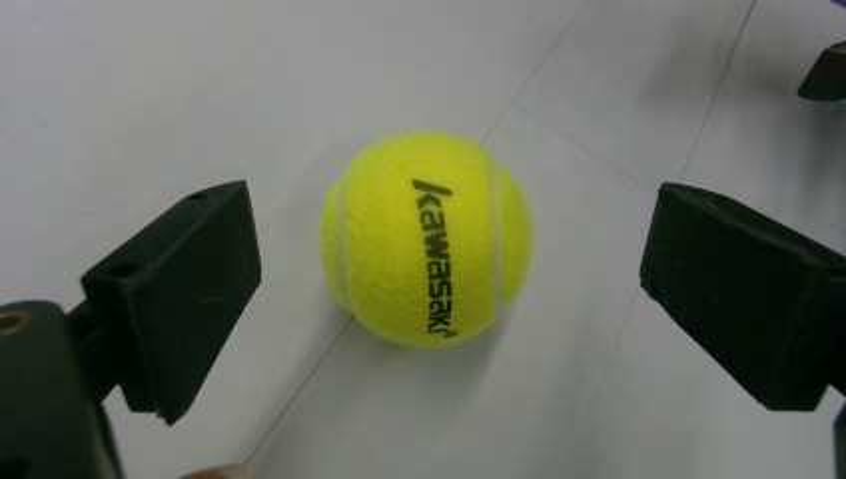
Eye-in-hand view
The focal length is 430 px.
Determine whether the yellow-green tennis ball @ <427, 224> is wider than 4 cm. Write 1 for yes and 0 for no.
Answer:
1
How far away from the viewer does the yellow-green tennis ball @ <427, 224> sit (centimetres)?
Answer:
roughly 10.8 cm
